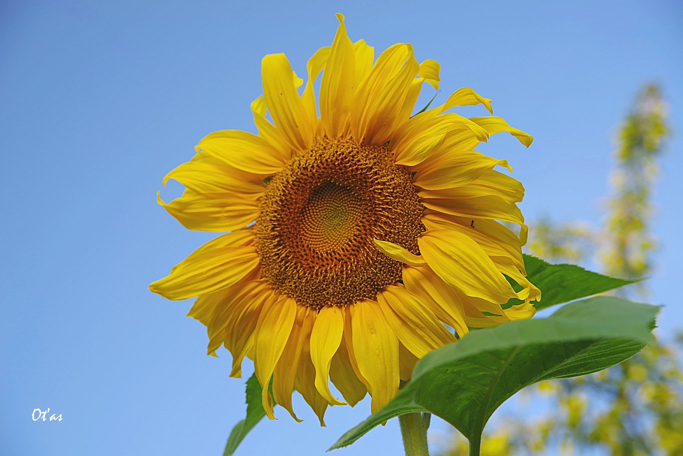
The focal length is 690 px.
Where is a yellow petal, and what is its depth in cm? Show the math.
Pixel: (272, 343)
Edges: (266, 414), (282, 295)
Size in pixels = √((282 − 266)² + (414 − 295)²) = 120 px
Actual size ≈ 7.0 cm
Distance from the camera = focal length × actual size / size in pixels = 690 × 7.0 / 120 = 40.2 cm
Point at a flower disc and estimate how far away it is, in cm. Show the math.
Pixel: (336, 223)
Edges: (280, 291), (391, 156)
Size in pixels = √((391 − 280)² + (291 − 156)²) = 175 px
Actual size ≈ 10.6 cm
Distance from the camera = focal length × actual size / size in pixels = 690 × 10.6 / 175 = 41.8 cm
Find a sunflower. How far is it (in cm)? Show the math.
Pixel: (348, 226)
Edges: (231, 373), (467, 89)
Size in pixels = √((467 − 231)² + (373 − 89)²) = 369 px
Actual size ≈ 21.6 cm
Distance from the camera = focal length × actual size / size in pixels = 690 × 21.6 / 369 = 40.4 cm
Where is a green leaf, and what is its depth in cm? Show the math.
Pixel: (516, 362)
Edges: (332, 446), (658, 307)
Size in pixels = √((658 − 332)² + (446 − 307)²) = 354 px
Actual size ≈ 16.4 cm
Distance from the camera = focal length × actual size / size in pixels = 690 × 16.4 / 354 = 32.0 cm
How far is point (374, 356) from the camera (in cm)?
37.1
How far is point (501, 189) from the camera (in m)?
0.387
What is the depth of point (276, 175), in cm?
43.7
